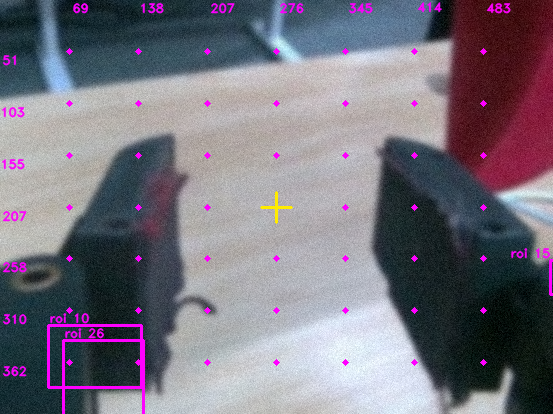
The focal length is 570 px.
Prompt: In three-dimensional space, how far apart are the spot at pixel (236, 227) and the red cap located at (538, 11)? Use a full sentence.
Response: The distance from the spot at pixel (236, 227) to the red cap located at (538, 11) is 24.3 cm.

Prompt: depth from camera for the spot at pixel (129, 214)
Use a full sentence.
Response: From the viewpoint of this photo, the spot at pixel (129, 214) is 7.7 cm away.

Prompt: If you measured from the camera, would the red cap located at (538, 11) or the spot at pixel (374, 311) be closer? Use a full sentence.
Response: Of the red cap located at (538, 11) and the spot at pixel (374, 311), the shallower in depth is the red cap located at (538, 11).

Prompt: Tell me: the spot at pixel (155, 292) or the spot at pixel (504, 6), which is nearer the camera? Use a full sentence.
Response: Weighing the spot at pixel (155, 292) against the spot at pixel (504, 6) for camera distance, the nearer is the spot at pixel (155, 292).

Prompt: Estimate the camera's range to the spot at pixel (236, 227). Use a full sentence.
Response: In this image, the depth of the spot at pixel (236, 227) is roughly 33.9 cm.

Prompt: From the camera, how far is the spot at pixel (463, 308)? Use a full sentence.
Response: Looking through the camera, the spot at pixel (463, 308) is about 7.9 cm away.

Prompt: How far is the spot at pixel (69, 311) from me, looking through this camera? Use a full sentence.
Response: From the viewpoint of this photo, the spot at pixel (69, 311) is 6.3 cm away.

